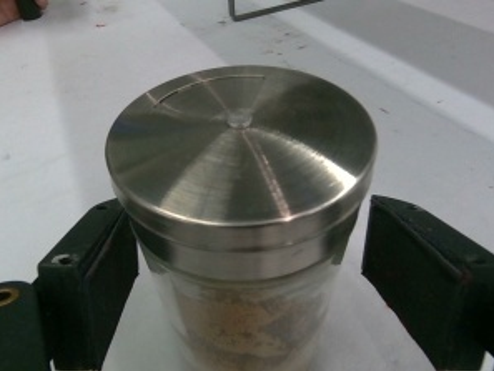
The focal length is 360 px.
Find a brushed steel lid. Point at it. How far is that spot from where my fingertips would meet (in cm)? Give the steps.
Where the fingertips would meet: pixel (246, 220), depth ≈ 11.2 cm
Brushed steel lid: pixel (240, 145), depth ≈ 6.3 cm
Forward = object depth - fingertip depth = 6.3 - 11.2 = -4.9 cm
Right of the fingertips ≈ -0.5 cm
Down from the fingertips ≈ -1.6 cm
Distance = √(forward² + right² + down²) = √((-4.9)² + (-0.5)² + (-1.6)²) = 5.2 cm
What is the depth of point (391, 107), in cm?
24.0
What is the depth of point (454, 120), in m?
0.23
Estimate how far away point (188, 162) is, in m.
0.06
